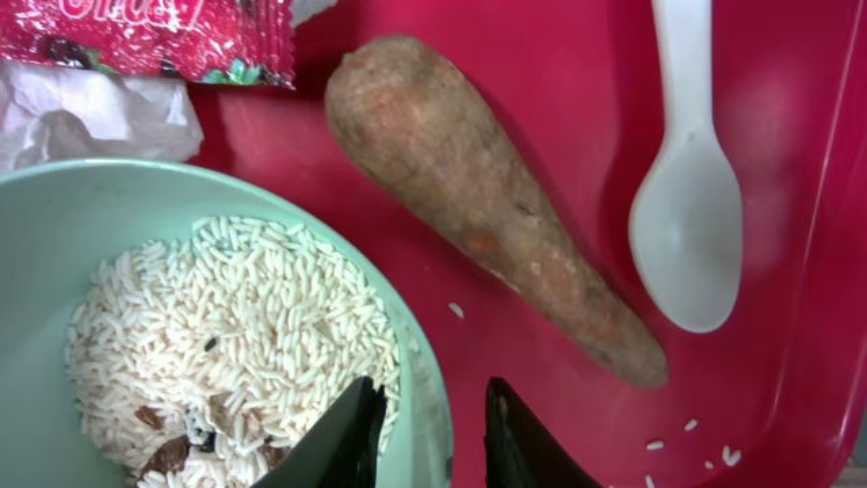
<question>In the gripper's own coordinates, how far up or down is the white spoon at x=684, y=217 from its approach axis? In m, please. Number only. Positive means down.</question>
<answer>-0.025</answer>
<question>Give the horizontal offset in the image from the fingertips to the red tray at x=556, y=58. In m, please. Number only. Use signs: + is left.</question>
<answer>-0.034</answer>
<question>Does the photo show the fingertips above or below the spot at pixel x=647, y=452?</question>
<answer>Above</answer>
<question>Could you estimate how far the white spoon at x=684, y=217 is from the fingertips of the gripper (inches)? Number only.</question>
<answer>3.4</answer>
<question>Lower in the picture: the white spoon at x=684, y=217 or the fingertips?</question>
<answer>The fingertips</answer>
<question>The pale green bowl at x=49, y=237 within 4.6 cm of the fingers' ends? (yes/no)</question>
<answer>No</answer>
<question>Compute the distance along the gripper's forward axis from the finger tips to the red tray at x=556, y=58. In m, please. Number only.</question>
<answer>0.060</answer>
